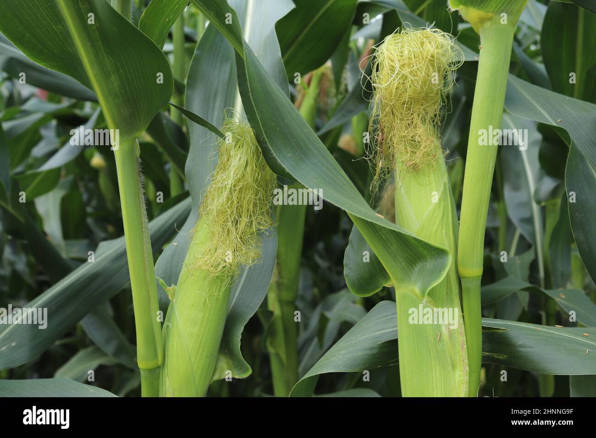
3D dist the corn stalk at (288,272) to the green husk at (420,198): 319 mm
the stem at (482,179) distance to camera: 495 mm
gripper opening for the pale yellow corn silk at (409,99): 53 mm
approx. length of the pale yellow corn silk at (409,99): 129 mm
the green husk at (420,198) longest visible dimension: 271 mm
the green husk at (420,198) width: 57 mm
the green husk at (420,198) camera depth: 508 mm
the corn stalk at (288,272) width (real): 28 mm
